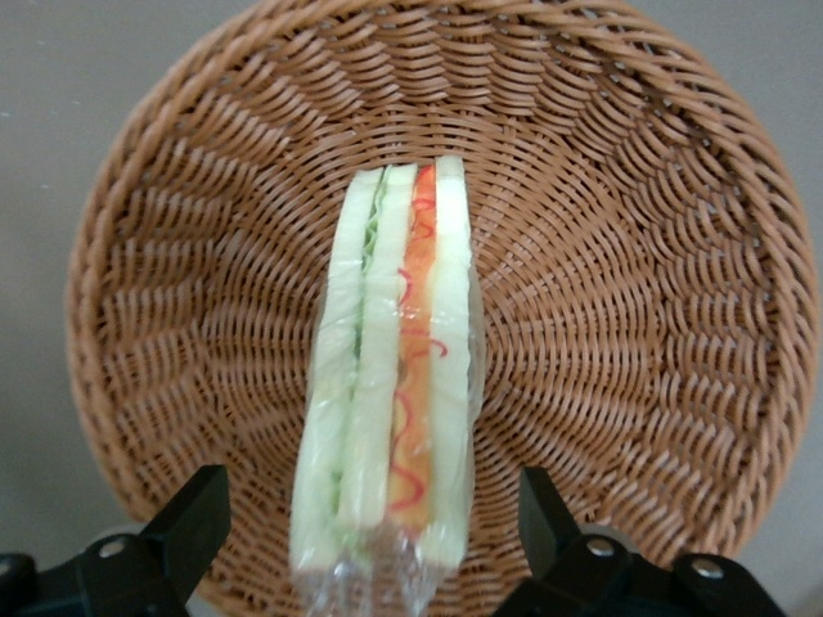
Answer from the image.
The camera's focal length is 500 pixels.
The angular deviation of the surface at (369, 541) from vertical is 80 degrees.
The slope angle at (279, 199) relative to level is 2 degrees.
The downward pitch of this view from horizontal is 79 degrees.
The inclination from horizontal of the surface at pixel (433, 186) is 45 degrees.
